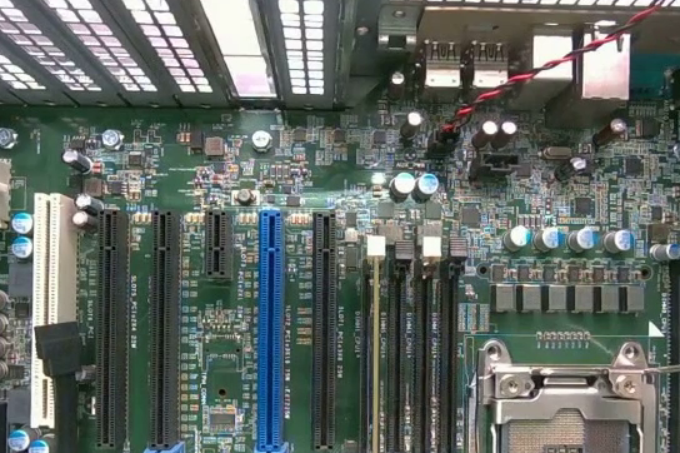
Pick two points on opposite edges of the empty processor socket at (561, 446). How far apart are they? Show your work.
Physical size ≈ 7.1 cm
Endpoints: (481, 445), (656, 448)
Size in pixels = √((656 − 481)² + (448 − 445)²) = 175 px
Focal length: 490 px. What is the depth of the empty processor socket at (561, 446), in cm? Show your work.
Distance = focal length × physical size / size in pixels = 490 × 7.1 / 175 = 19.9 cm
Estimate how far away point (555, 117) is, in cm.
19.1
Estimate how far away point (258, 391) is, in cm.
18.6
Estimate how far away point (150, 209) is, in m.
0.194
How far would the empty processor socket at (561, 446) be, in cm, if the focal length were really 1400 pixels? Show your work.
Distance = focal length × physical size / size in pixels = 1400 × 7.1 / 175 = 56.8 cm
